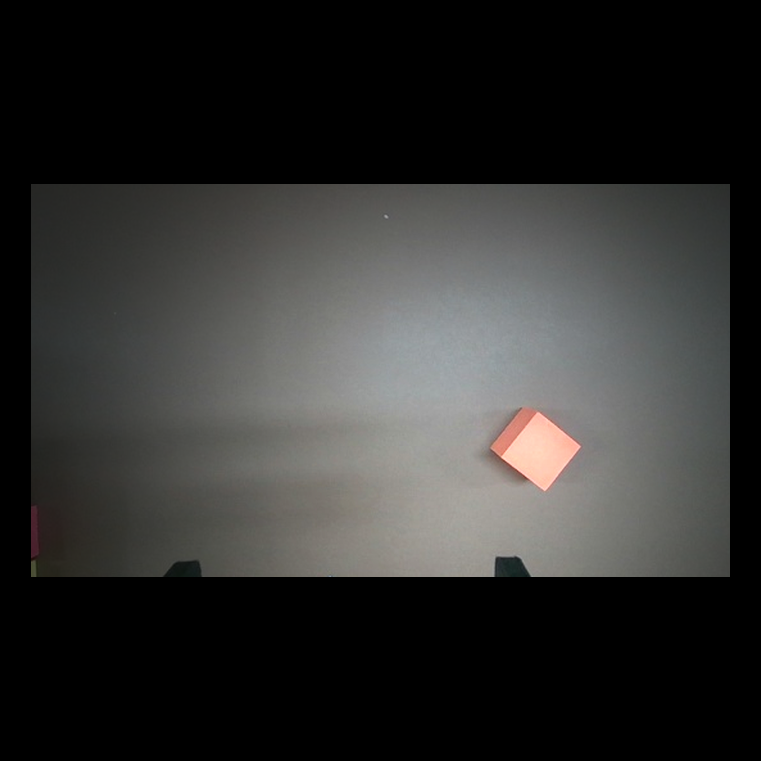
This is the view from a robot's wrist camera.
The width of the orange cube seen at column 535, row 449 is 0.075 meters.
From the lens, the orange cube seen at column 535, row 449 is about 0.516 meters away.
